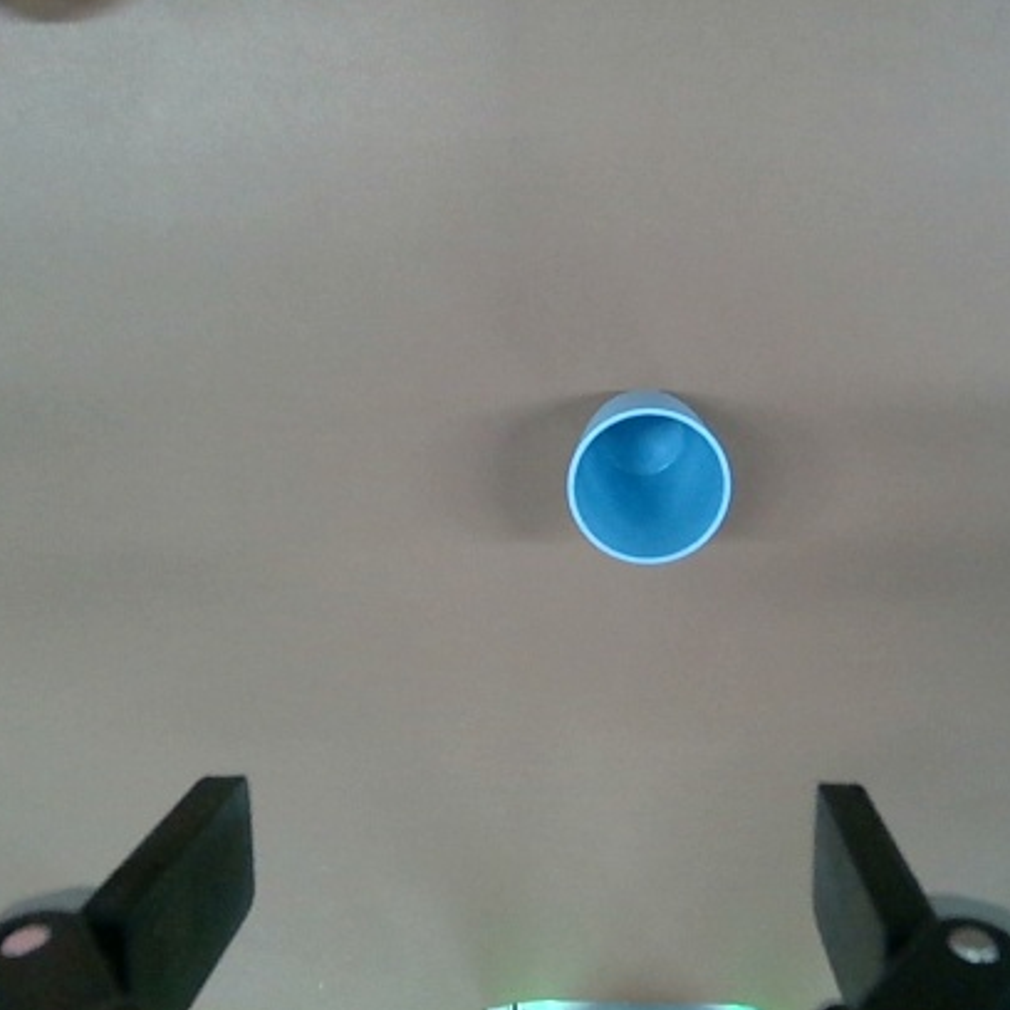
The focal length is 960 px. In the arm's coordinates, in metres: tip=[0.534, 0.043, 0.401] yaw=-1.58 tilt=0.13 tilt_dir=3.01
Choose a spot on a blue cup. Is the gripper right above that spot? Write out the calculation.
Blue cup: at (652, 471)
Where the gripper would land: (586, 425)
Gap right in the image: about 0.035 m
Gap up in the image: about -0.048 m
Image right, in the arm's axes = (cos(yaw), sin(yaw)) = (cos(-1.58), sin(-1.58)) = (-0.009, -1.000)
Image up, in the arm's axes = (-sin(yaw), cos(yaw)) = (1.000, -0.009)
Move = gap right * image right + gap up * image up = 0.035 * (-0.009, -1.000) + (-0.048) * (1.000, -0.009) = (-0.048, -0.035) m
Target = tip + move = (0.534, 0.043) + (-0.048, -0.035) = (0.486, 0.008) m
Distance to move = sqrt((-0.048)^2 + (-0.035)^2) = 0.059 m
Lined up (within 0.02 m)? 0.059 >= 0.02, so no
